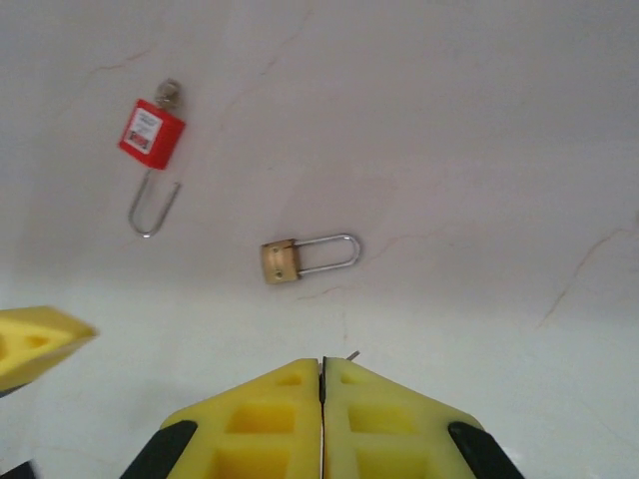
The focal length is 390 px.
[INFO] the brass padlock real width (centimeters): 2.4
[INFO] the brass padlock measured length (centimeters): 7.0
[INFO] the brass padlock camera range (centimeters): 28.1
